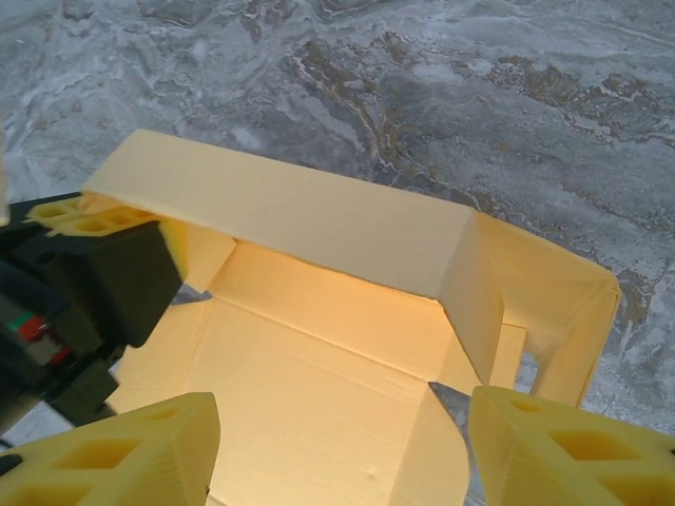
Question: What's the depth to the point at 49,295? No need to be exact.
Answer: That's 13 cm.

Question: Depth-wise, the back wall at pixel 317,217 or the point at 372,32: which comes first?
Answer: The nearer one is the back wall at pixel 317,217.

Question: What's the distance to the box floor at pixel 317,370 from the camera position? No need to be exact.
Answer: About 23 cm from the camera.

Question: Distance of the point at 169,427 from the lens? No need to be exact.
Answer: Its depth is about 7 cm.

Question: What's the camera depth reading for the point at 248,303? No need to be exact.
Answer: Estimated at 25 cm.

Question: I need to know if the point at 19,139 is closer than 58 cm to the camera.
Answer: Yes.

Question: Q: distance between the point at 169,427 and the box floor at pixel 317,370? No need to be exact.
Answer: About 16 cm.

